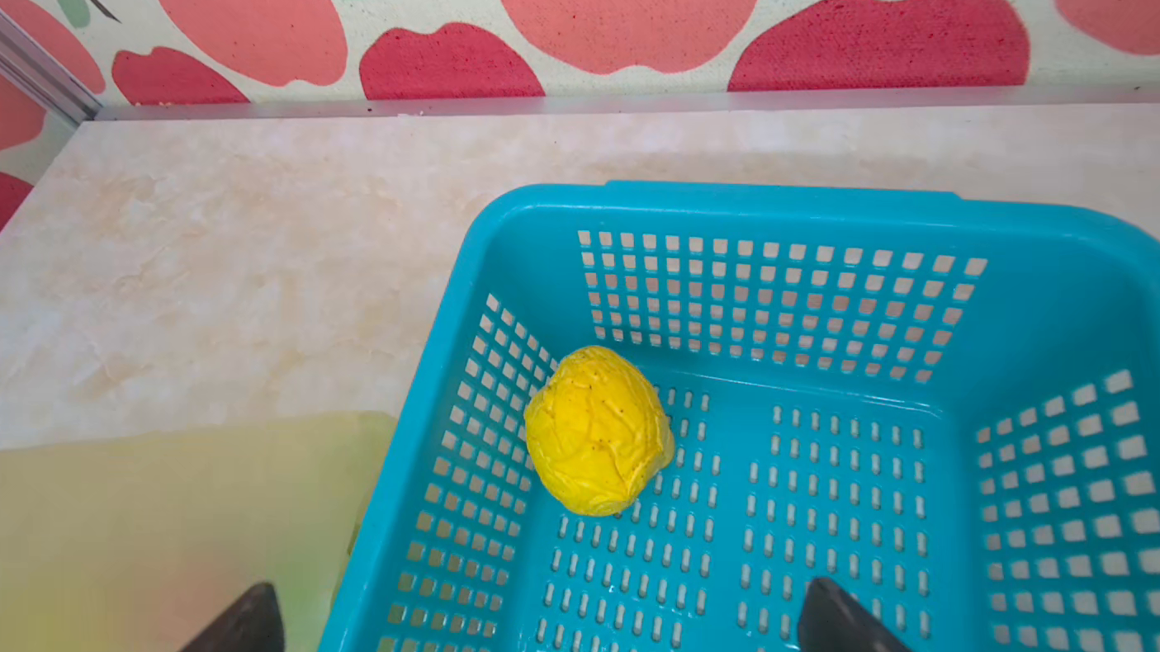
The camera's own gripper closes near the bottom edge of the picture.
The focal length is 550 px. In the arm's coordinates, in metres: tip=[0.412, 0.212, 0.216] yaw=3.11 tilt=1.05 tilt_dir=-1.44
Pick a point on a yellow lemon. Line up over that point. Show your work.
Yellow lemon: pixel (598, 432)
Where the gripper would land: (647, 646)
Gap right in the picture ≈ -0.006 m
Gap up in the picture ≈ 0.074 m
Picture right, in the arm's axes = (cos(yaw), sin(yaw)) = (cos(3.11), sin(3.11)) = (-1.000, 0.032)
Picture up, in the arm's axes = (-sin(yaw), cos(yaw)) = (-0.032, -1.000)
Move = gap right × picture right + gap up × picture up = -0.006 × (-1.000, 0.032) + 0.074 × (-0.032, -1.000) = (0.004, -0.074) m
New position = tip + move = (0.412, 0.212) + (0.004, -0.074) = (0.416, 0.138) m
Distance to move = √(0.004² + (-0.074)²) = 0.074 m
Already lined up (within 0.02 m)? 0.074 ≥ 0.02, so no
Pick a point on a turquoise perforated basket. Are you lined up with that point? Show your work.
Turquoise perforated basket: pixel (725, 195)
Where the gripper would land: (647, 646)
Gap right in the picture ≈ 0.060 m
Gap up in the picture ≈ 0.153 m
Picture right, in the arm's axes = (cos(yaw), sin(yaw)) = (cos(3.11), sin(3.11)) = (-1.000, 0.032)
Picture up, in the arm's axes = (-sin(yaw), cos(yaw)) = (-0.032, -1.000)
Move = gap right × picture right + gap up × picture up = 0.060 × (-1.000, 0.032) + 0.153 × (-0.032, -1.000) = (-0.065, -0.151) m
New position = tip + move = (0.412, 0.212) + (-0.065, -0.151) = (0.347, 0.061) m
Distance to move = √((-0.065)² + (-0.151)²) = 0.164 m
Lined up (within 0.02 m)? 0.164 ≥ 0.02, so no
